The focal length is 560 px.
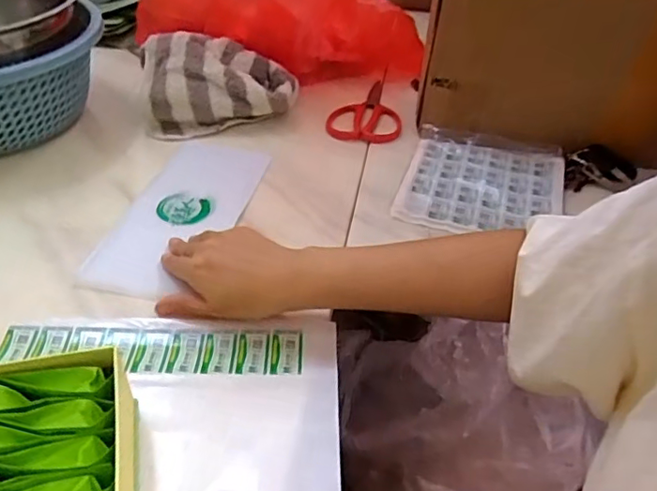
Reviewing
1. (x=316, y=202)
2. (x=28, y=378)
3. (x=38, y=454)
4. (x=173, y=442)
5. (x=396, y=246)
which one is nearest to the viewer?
(x=38, y=454)

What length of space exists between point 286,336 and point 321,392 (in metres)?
0.060

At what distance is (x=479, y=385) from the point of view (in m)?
0.877

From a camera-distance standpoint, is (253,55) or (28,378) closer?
(28,378)

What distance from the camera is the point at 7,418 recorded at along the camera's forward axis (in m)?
0.335

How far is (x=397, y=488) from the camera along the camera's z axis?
1026mm

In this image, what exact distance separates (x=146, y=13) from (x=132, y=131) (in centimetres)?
23.5

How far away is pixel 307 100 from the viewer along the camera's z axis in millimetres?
788

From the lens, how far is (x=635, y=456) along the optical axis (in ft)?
0.845

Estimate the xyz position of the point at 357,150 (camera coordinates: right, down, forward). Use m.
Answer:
(0.036, -0.119, 0.699)

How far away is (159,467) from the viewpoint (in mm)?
380

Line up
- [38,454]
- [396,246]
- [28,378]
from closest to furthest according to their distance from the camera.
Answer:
[38,454] → [28,378] → [396,246]

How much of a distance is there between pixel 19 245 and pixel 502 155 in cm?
54.0

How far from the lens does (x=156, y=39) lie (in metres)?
0.722

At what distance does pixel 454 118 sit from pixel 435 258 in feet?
1.061

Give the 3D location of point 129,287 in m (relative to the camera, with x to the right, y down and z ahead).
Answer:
(-0.177, 0.037, 0.500)

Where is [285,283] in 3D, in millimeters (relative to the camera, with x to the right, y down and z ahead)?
(-34, 30, 442)

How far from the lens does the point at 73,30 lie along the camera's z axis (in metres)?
0.687

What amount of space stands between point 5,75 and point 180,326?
330 millimetres

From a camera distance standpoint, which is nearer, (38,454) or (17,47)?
(38,454)

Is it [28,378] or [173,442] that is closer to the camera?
[28,378]

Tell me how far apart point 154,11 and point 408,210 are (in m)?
0.517

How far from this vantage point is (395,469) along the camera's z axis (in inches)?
39.86
